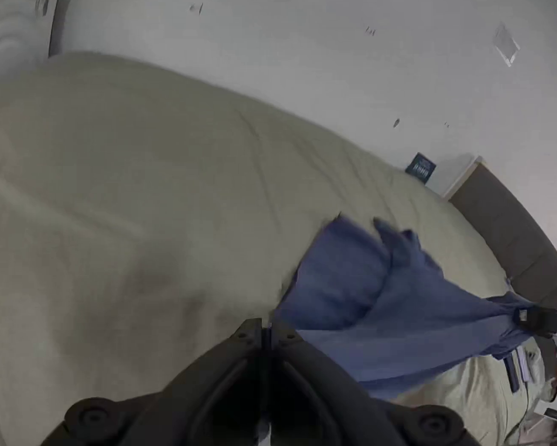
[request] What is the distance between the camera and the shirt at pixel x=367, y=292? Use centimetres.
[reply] 31.7 cm
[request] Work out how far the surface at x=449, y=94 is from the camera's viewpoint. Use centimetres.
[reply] 87.6 cm
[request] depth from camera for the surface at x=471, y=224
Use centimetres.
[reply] 101.0 cm
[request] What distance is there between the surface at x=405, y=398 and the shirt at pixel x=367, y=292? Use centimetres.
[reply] 16.0 cm
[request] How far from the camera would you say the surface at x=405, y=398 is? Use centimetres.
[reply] 23.0 cm
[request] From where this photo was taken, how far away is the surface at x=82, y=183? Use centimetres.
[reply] 23.7 cm
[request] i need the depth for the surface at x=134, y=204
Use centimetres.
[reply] 25.7 cm
